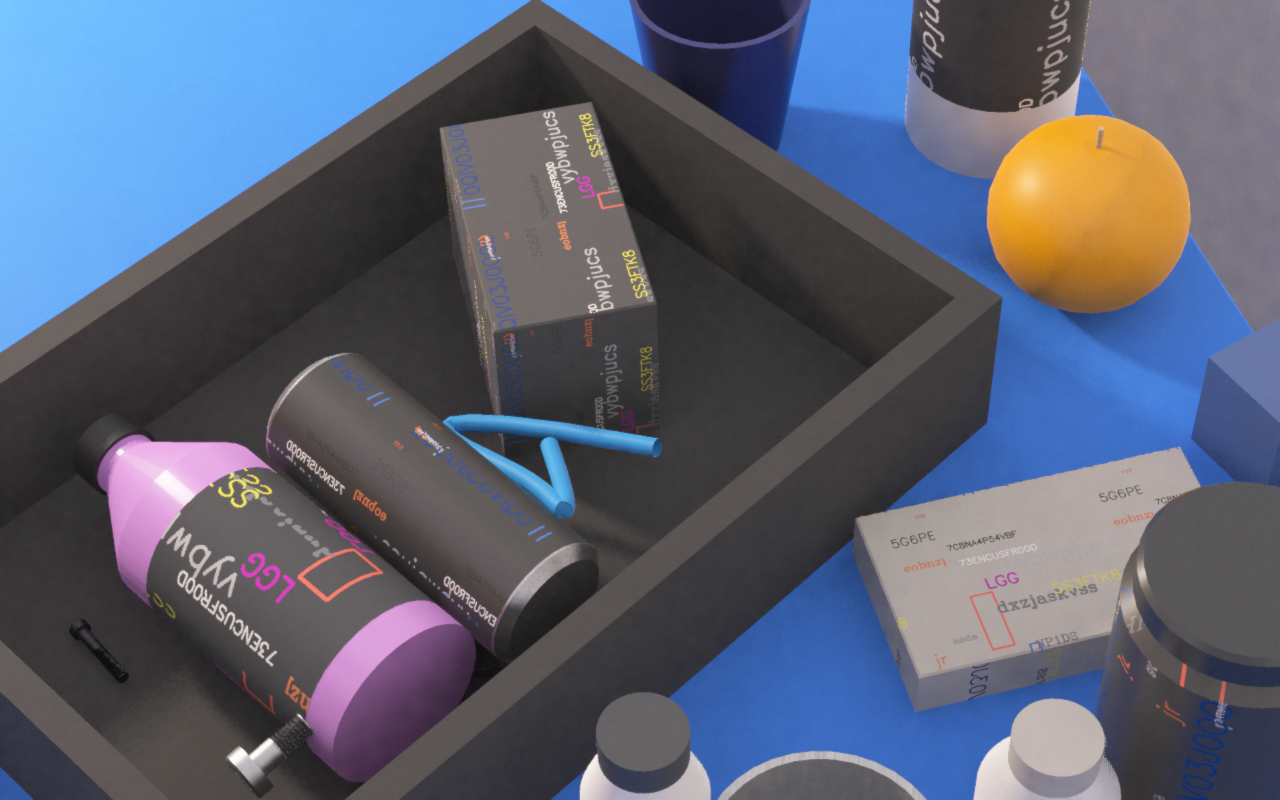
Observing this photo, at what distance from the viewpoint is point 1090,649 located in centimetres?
96.5

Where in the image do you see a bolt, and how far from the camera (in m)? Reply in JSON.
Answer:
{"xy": [268, 756], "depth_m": 0.901}

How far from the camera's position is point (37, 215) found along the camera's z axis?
114.9 cm

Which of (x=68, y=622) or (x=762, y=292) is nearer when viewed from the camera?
(x=68, y=622)

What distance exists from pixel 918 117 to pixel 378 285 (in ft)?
0.825

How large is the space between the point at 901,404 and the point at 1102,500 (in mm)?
89

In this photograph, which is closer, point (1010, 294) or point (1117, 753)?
point (1117, 753)

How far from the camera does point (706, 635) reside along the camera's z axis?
968 mm

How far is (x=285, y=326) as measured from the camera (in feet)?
3.599

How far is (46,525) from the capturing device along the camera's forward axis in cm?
103.0

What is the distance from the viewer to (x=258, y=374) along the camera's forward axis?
1.081m

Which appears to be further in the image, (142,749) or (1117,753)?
(142,749)

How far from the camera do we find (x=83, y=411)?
102.9cm

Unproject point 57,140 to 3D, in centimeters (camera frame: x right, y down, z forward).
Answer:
(-26.5, -11.8, 118.1)

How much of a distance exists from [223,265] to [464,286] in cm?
10.6

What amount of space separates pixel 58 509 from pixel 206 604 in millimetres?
129

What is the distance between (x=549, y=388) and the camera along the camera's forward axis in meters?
1.021

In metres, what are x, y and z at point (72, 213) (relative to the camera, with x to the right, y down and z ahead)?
(-0.252, -0.083, 1.150)
